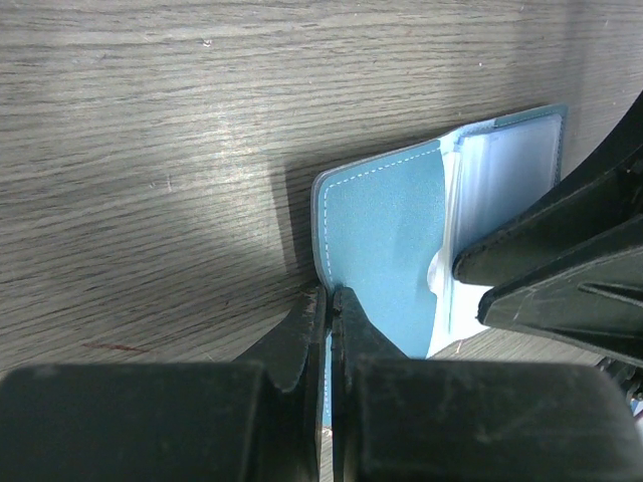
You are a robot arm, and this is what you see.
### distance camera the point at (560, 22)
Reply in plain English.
From the lens, the point at (560, 22) is about 19.4 centimeters away.

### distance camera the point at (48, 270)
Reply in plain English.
From the lens, the point at (48, 270) is about 10.0 centimeters away.

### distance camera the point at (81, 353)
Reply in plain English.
From the lens, the point at (81, 353) is about 10.9 centimeters away.

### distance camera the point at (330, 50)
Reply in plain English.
From the lens, the point at (330, 50) is about 12.8 centimeters away.

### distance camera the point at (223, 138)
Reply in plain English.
From the lens, the point at (223, 138) is about 11.6 centimeters away.

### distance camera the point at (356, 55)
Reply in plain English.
From the lens, the point at (356, 55) is about 13.4 centimeters away.

